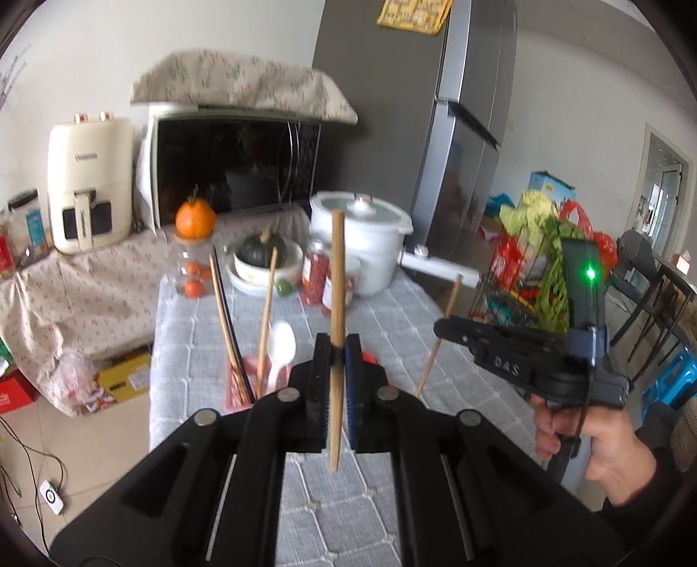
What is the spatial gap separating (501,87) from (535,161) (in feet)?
5.919

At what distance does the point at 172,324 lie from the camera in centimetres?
41.9

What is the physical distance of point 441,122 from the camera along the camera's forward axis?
0.605m

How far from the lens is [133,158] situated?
45.3cm

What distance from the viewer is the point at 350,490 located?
24.4 cm

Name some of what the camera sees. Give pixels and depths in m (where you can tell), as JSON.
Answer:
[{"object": "single wooden chopstick", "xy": [336, 279]}, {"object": "white spoon", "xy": [281, 349], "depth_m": 0.291}]

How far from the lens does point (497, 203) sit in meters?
2.282

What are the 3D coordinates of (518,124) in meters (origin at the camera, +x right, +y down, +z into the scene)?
(1.922, -1.586, 2.015)

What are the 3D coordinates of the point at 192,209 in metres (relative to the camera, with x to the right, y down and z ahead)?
(-0.261, -0.119, 0.424)

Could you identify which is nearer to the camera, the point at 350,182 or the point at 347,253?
the point at 347,253

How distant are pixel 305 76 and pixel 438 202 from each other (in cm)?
49.7

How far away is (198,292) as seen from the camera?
1.621 ft

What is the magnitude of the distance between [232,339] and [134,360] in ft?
1.580

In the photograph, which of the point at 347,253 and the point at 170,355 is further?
the point at 347,253

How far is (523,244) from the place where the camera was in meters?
0.491

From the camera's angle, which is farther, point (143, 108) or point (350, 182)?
point (350, 182)

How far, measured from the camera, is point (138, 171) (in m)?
0.461

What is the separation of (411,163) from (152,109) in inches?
27.07
